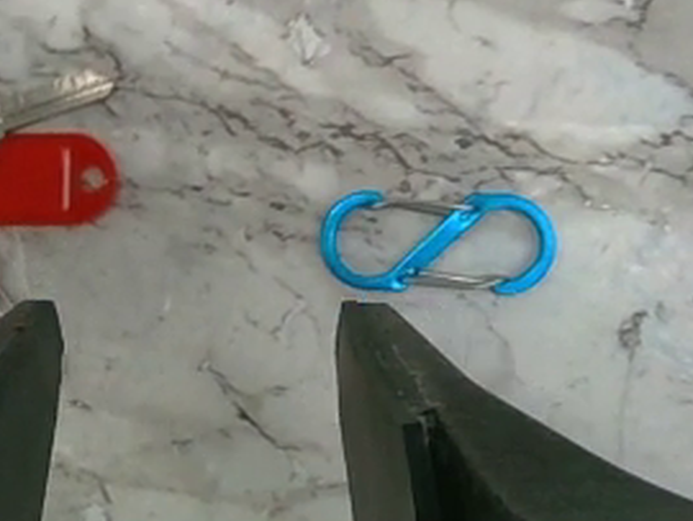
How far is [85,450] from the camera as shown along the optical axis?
0.238 m

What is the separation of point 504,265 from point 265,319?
0.056 metres

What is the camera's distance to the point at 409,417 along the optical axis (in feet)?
0.326

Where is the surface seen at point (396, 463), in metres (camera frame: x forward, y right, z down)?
(0.102, 0.005, 0.020)

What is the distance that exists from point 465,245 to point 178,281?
0.067m

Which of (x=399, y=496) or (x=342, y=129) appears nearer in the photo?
(x=399, y=496)

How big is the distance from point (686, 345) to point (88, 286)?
0.450ft

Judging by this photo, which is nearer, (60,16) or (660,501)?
(660,501)

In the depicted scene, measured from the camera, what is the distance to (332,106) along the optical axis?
0.765 ft

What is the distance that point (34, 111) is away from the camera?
23.2 cm

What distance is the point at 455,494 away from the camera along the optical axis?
3.25 inches

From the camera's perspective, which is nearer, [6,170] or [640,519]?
[640,519]

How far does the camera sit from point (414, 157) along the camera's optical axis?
23.4 centimetres

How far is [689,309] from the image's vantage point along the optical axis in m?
0.235

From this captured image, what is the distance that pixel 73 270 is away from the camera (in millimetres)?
236

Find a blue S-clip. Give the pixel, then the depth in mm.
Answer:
(440, 242), 229 mm

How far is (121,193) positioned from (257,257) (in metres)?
0.036

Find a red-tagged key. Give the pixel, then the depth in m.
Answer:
(11,183), 0.231 m

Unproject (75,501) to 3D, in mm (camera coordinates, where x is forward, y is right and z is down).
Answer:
(239, -65, 57)
